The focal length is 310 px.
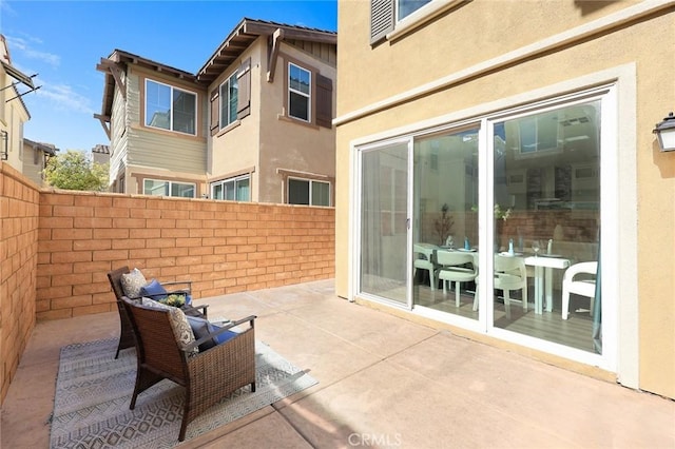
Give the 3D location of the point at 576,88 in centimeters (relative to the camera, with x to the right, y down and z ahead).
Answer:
(234, -134, 300)

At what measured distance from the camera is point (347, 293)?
5.59 metres

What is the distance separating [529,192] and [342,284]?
3.35 m

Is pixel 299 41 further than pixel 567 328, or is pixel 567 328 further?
pixel 299 41

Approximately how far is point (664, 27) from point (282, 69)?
25.1 feet

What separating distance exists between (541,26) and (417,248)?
3.00 meters

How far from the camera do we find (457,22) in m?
3.97

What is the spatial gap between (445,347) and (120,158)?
11.4 metres

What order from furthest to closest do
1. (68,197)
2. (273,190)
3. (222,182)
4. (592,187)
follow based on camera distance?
(222,182) > (273,190) > (68,197) > (592,187)

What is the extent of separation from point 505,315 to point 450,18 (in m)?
3.91

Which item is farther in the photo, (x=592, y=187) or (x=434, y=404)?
(x=592, y=187)

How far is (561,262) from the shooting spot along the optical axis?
379 centimetres

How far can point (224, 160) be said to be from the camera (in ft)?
30.6

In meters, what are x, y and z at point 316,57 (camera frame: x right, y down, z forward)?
(-0.63, -5.09, 9.30)

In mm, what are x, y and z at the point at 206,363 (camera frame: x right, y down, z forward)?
(-951, 1005, 2215)

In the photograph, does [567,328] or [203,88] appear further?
[203,88]

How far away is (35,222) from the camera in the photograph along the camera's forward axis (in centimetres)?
398

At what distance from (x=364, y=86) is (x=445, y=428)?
16.1ft

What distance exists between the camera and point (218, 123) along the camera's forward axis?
967 centimetres

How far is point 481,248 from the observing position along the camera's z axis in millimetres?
3773

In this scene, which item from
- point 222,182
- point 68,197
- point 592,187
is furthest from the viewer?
point 222,182

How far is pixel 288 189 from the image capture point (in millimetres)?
8469

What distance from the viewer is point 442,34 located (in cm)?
412
